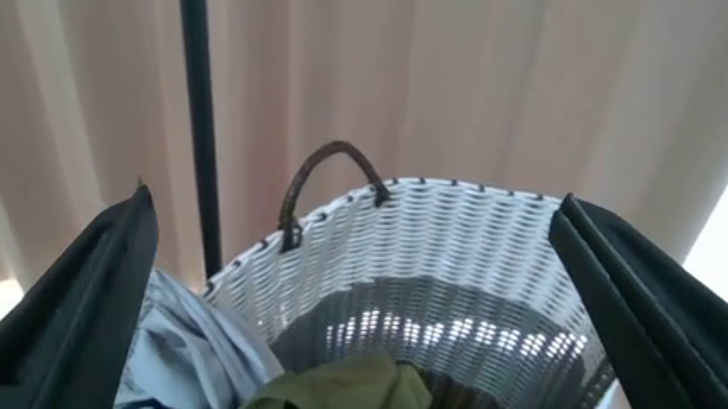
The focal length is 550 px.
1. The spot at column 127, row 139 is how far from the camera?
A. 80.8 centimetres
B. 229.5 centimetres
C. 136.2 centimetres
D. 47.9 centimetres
A. 80.8 centimetres
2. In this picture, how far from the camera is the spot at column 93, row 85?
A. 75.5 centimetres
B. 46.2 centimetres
A. 75.5 centimetres
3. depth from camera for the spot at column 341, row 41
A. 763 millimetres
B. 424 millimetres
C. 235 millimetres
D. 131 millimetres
A. 763 millimetres
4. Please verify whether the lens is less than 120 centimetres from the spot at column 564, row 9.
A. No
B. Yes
B. Yes
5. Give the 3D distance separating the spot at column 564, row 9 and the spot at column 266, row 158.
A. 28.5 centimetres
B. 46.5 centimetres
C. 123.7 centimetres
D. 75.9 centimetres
B. 46.5 centimetres
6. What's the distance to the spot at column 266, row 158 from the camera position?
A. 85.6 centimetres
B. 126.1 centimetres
A. 85.6 centimetres
